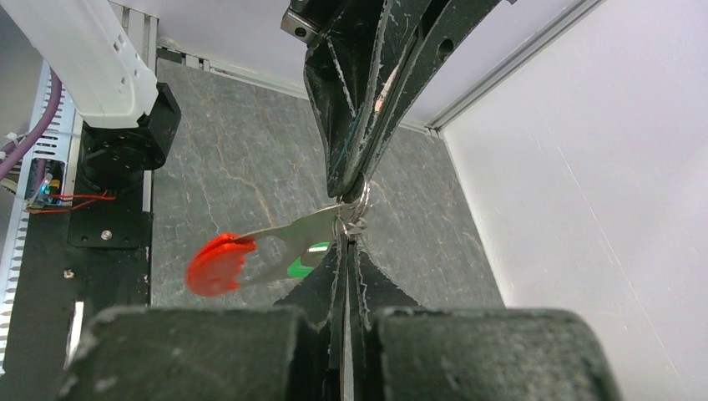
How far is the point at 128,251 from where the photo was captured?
0.42m

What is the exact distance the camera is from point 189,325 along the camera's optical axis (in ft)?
0.11

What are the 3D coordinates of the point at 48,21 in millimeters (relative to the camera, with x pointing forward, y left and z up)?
(259, 220, 130)

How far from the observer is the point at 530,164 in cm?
81.7

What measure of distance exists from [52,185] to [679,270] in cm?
92.1

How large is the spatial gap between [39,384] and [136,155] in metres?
0.23

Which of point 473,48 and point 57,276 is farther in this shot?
point 473,48

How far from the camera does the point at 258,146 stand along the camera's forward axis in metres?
0.60

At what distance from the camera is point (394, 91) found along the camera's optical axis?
0.506ft

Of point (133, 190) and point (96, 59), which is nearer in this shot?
point (96, 59)

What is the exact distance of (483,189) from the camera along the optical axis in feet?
2.97

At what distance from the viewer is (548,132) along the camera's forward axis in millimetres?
792

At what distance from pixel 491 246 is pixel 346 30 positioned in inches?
31.10

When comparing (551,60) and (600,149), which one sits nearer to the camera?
(600,149)

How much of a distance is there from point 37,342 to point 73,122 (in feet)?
0.86

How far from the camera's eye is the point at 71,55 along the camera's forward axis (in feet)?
0.92

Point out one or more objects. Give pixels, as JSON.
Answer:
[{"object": "keyring", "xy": [356, 210]}]

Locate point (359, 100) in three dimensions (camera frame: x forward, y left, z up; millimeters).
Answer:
(161, -3, 45)
